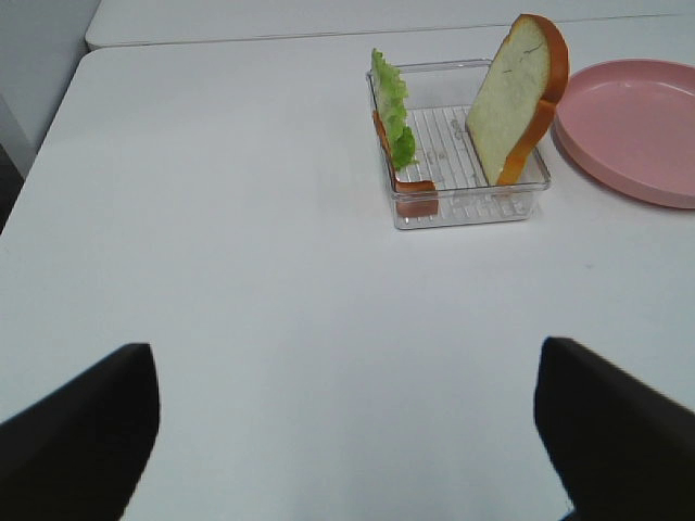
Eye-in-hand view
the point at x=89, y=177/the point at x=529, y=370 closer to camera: the point at x=529, y=370
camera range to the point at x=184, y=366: 387 mm
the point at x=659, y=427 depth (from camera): 82 mm
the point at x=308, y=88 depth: 608 mm
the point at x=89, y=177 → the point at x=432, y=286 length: 341 mm
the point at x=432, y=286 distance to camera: 430 mm
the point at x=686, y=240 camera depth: 456 mm
